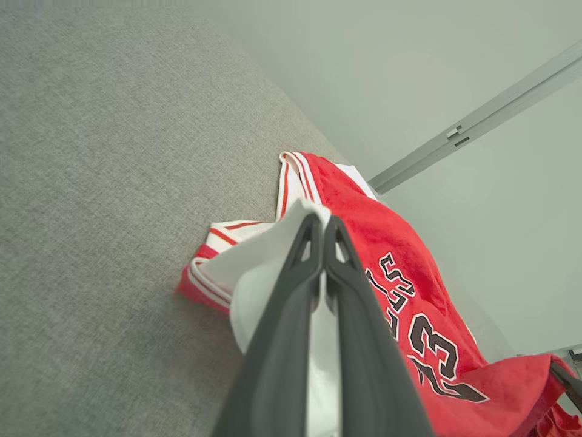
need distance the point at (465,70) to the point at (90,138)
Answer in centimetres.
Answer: 65.1 centimetres.
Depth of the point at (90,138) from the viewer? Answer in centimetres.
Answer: 17.1 centimetres.
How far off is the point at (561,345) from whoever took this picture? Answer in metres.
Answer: 0.974 metres.
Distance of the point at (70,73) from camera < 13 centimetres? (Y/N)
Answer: N.
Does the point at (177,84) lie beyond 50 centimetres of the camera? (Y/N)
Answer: N.
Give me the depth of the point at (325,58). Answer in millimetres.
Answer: 609 millimetres.
